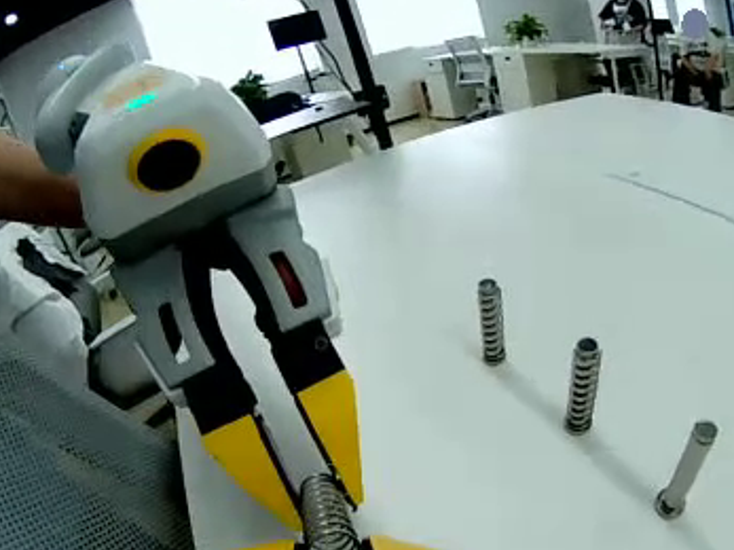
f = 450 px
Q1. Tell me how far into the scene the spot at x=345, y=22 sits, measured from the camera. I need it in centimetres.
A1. 95.6

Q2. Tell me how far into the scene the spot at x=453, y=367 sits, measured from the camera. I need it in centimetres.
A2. 29.2

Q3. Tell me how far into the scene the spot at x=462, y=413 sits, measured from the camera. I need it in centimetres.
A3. 25.3

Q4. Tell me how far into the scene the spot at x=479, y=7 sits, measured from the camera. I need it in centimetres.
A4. 442.8

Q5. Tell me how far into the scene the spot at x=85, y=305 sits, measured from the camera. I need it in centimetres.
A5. 102.6

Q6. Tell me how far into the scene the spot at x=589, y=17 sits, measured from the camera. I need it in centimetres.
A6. 475.5

